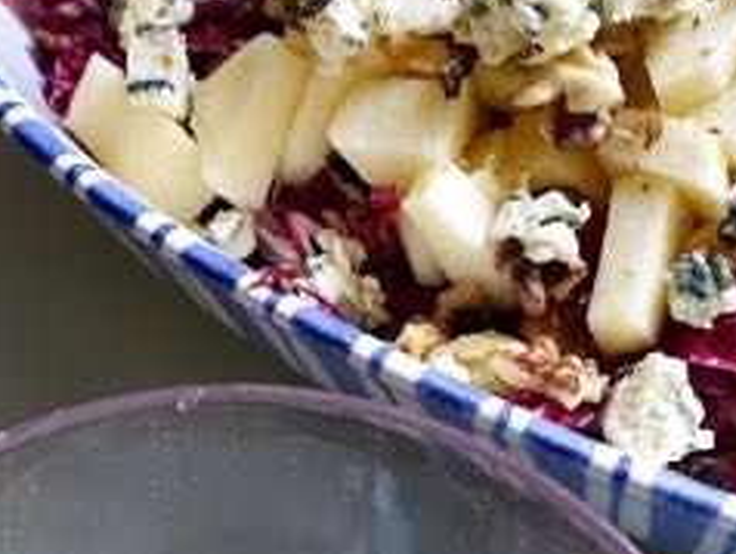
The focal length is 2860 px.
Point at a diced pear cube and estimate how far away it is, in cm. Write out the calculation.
Location: (635, 264)
Edges: (616, 354), (654, 181)
Size in pixels = sqrt((654 - 616)^2 + (354 - 181)^2) = 177 px
True size: about 2.5 cm
Distance = focal length * true size / size in pixels = 2860 * 2.5 / 177 = 40.4 cm
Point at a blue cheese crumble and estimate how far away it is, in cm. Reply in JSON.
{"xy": [153, 35], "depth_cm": 43.8}
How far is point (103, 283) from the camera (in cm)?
45.2
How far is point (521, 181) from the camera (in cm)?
41.9
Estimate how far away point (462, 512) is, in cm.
37.6
